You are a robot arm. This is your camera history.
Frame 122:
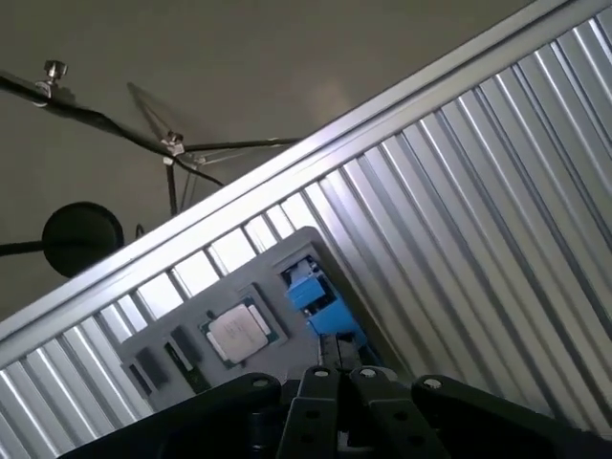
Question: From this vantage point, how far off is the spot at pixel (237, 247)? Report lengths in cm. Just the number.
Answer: 33.9

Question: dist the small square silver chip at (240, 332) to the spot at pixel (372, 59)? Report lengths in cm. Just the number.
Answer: 107.0

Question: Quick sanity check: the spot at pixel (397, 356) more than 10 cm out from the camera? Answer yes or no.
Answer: yes

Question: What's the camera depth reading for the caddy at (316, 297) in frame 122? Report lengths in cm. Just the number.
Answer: 17.5

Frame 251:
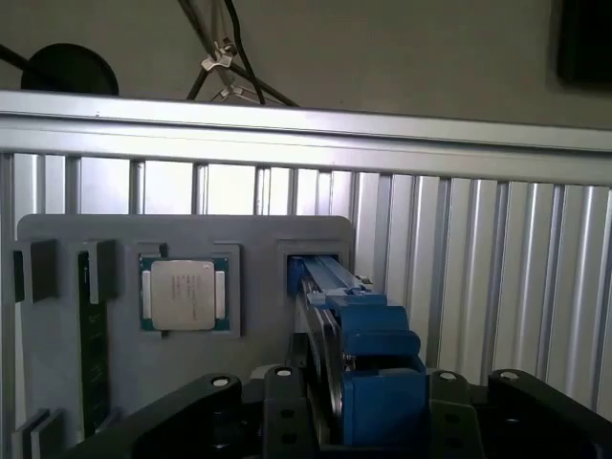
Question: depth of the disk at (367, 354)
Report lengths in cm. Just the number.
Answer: 10.2

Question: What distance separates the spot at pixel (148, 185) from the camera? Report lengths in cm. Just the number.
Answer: 23.8

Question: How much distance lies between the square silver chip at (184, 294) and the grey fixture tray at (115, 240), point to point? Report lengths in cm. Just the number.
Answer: 5.5

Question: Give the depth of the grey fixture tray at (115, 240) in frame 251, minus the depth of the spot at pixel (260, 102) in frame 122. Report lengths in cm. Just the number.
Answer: -91.9

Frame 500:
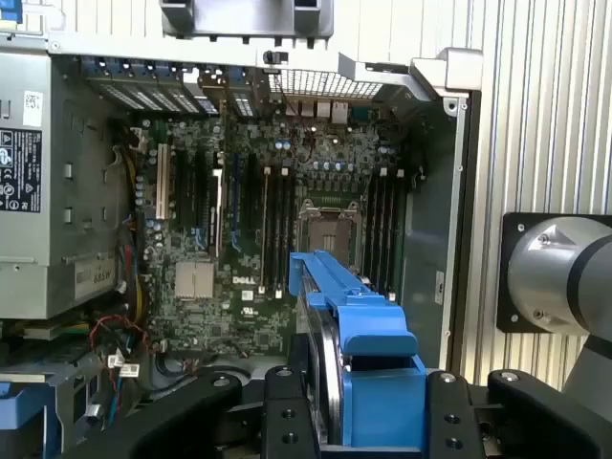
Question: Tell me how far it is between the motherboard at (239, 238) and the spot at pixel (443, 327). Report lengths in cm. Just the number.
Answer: 24.6

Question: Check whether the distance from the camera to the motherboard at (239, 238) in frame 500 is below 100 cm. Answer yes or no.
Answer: yes

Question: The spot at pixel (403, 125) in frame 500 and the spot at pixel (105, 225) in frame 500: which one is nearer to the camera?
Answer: spot at pixel (105, 225) in frame 500

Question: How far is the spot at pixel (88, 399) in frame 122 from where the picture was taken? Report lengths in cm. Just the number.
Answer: 34.5

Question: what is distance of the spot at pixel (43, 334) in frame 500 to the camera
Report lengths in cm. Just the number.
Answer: 35.9

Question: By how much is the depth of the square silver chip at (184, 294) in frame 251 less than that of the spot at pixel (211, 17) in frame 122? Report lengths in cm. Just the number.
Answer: 90.4

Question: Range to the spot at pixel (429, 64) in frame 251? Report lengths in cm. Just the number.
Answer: 107.2

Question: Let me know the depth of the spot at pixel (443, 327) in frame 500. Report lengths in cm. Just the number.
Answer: 31.4

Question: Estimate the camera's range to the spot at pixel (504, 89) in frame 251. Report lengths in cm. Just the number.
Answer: 109.2

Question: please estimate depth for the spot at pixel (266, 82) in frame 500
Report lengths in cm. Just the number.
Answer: 35.3

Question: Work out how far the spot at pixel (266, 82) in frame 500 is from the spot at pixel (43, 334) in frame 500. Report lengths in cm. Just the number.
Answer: 32.4

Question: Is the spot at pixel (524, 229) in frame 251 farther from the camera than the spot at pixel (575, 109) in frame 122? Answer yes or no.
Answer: no

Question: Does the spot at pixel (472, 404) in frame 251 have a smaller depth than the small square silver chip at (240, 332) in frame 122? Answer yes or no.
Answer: yes

